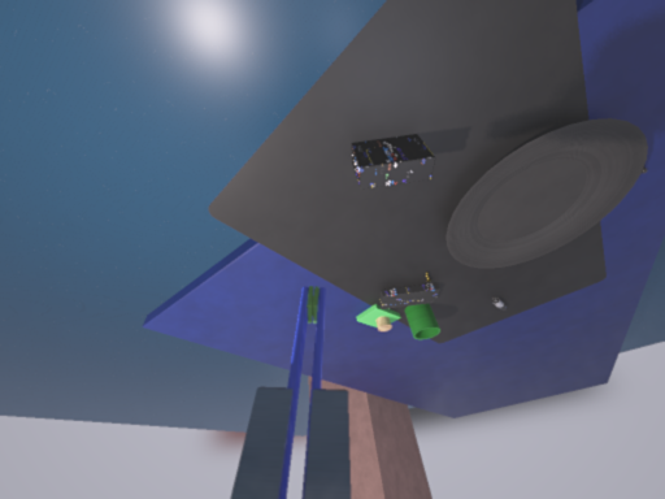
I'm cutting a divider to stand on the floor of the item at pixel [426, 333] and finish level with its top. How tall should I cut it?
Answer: about 0.054 m
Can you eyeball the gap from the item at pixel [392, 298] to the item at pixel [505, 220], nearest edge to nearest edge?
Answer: about 0.072 m
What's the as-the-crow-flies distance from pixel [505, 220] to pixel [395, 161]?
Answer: about 0.248 m
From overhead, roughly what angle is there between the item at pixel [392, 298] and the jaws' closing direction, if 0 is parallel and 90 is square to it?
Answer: about 5 deg
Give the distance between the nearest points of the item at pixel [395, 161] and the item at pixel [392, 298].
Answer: about 0.269 m
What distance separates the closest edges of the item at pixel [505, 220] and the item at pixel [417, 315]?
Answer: about 0.138 m
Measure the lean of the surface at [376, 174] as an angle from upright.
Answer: about 90 deg
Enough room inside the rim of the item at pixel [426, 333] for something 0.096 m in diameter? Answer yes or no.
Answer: no
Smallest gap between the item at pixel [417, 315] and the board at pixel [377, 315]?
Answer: about 0.013 m
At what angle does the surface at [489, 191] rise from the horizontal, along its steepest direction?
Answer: about 15 deg
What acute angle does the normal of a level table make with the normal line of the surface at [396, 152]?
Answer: about 90 deg
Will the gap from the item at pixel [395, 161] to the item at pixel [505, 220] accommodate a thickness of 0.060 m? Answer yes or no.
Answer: yes
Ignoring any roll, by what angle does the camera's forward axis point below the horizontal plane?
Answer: about 43 deg
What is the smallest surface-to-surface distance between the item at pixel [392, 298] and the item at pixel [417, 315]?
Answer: about 0.015 m
